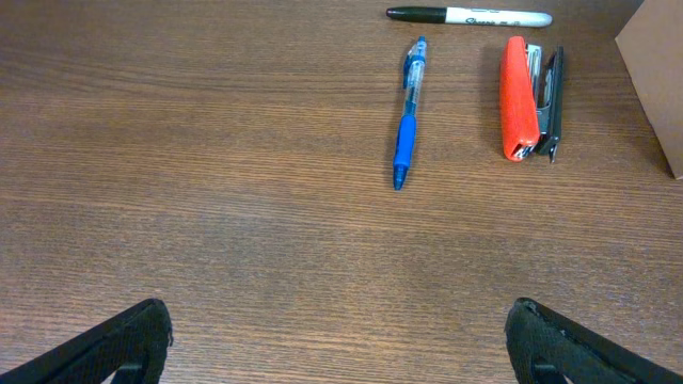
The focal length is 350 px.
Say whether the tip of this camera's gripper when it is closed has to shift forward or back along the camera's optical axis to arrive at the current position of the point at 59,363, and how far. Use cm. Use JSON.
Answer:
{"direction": "back", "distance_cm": 3.4}

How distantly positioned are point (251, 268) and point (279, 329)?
40 millimetres

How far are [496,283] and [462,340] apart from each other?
0.127 ft

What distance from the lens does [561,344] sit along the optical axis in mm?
73

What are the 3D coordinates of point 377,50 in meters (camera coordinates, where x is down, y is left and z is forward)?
(-0.119, -0.029, 0.290)

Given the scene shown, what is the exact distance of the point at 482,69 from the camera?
273 mm

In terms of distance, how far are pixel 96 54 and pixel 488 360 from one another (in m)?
0.386

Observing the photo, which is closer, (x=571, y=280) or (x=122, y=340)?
(x=122, y=340)

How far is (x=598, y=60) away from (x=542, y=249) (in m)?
0.174

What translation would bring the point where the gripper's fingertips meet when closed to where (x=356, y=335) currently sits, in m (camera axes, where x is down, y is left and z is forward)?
(0.044, -0.009, 0.094)

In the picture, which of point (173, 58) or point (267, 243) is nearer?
point (267, 243)

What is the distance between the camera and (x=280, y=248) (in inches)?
8.44

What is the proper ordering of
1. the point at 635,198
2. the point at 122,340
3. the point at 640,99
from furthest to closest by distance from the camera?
the point at 640,99 → the point at 635,198 → the point at 122,340

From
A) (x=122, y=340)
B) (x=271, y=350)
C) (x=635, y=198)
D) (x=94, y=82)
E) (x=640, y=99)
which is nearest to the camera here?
(x=122, y=340)

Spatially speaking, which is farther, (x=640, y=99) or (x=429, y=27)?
(x=429, y=27)

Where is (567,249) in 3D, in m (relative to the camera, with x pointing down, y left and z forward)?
(0.033, -0.133, 0.204)

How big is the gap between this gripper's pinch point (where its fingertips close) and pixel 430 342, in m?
0.112

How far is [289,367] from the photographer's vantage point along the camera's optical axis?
183 mm

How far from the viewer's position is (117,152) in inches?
10.08

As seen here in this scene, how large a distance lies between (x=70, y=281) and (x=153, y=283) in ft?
0.174

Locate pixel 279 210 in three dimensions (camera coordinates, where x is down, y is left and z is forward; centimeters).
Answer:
(1.2, 4.1, 22.6)

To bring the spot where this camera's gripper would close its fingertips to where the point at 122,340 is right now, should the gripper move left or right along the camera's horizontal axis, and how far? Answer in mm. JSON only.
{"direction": "left", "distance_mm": 47}

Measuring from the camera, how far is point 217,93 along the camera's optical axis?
27.7cm

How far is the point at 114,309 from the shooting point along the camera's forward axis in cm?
20.2

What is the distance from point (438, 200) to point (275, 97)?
147 millimetres

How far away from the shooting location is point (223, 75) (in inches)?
11.28

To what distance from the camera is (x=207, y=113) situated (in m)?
0.268
